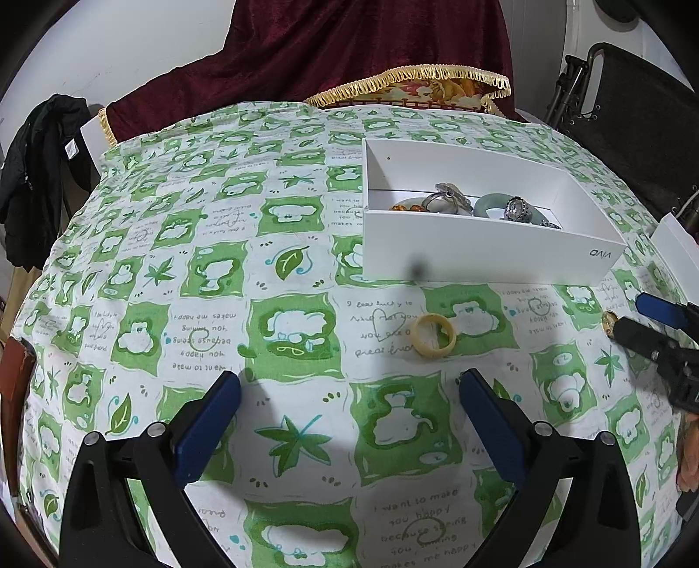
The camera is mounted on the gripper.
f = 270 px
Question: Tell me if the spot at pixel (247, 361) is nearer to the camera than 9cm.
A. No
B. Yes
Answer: A. No

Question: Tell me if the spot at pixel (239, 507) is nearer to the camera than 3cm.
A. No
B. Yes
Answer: A. No

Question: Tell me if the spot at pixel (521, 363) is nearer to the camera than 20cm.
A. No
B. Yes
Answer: B. Yes

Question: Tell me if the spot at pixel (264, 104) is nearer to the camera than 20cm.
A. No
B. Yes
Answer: A. No

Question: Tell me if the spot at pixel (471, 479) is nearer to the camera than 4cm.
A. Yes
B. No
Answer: B. No

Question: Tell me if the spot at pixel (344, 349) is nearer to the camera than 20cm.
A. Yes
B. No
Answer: A. Yes

